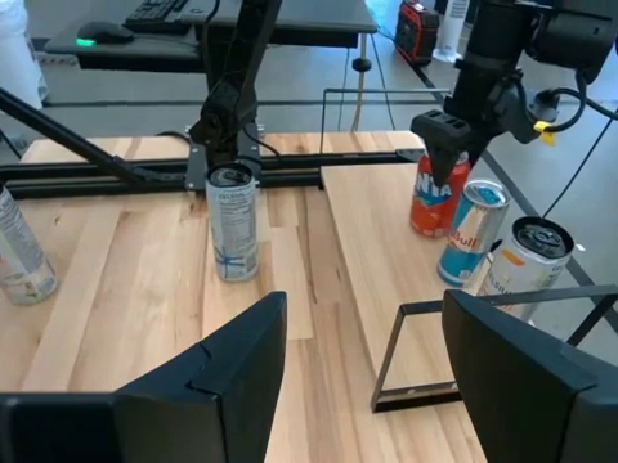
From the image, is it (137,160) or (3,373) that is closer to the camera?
(3,373)

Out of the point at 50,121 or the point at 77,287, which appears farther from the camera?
the point at 50,121

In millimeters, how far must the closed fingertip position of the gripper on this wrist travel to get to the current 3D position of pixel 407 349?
376

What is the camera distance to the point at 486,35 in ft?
1.344

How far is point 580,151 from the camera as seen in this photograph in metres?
2.531

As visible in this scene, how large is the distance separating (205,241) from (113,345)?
193mm

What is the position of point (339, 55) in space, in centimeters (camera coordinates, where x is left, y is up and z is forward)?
(-25.2, 143.8, 340.8)

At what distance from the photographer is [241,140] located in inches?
30.91

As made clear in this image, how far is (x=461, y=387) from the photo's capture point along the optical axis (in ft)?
0.304

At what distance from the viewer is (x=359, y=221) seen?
23.93 inches

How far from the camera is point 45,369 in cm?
47.4

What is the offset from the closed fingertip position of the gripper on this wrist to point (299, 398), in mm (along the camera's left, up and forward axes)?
(26, -164, 350)

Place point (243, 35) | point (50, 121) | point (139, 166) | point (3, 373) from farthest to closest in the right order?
point (139, 166) > point (50, 121) > point (243, 35) > point (3, 373)

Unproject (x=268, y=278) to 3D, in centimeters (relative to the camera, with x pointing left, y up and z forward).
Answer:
(5.5, -6.5, 58.3)

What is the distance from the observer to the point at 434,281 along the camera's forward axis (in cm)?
52.8

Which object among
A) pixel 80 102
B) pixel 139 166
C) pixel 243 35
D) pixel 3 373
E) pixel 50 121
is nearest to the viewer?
pixel 3 373

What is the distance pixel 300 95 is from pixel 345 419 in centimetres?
265.5

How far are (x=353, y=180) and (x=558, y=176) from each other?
213.9 cm

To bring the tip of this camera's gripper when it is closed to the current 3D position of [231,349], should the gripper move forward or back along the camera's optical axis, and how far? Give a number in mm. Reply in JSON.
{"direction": "back", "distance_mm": 36}

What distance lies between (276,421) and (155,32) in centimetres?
100.5

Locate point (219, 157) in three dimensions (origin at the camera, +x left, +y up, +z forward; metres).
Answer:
(0.142, 0.119, 0.678)

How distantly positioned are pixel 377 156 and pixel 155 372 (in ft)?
2.493

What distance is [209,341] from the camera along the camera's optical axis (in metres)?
0.077

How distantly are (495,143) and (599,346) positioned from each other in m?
1.459

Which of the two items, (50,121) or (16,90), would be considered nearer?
(50,121)

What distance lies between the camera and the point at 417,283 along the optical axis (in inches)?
20.69

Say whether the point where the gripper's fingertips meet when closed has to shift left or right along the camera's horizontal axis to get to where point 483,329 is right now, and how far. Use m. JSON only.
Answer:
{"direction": "right", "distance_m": 0.018}
